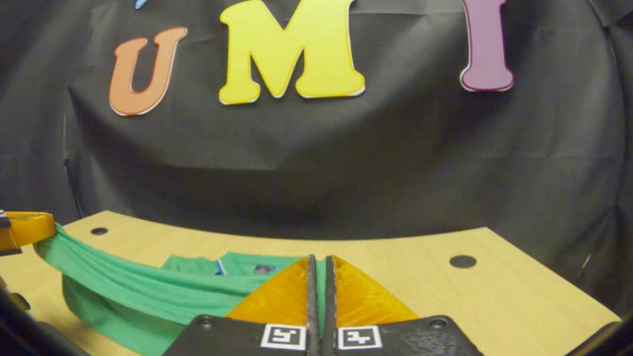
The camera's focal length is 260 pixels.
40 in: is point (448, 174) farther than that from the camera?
No
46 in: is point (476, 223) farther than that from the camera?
No
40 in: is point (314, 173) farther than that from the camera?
No
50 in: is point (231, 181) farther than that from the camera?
No
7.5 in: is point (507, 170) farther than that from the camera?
Yes
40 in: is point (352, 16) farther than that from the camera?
No
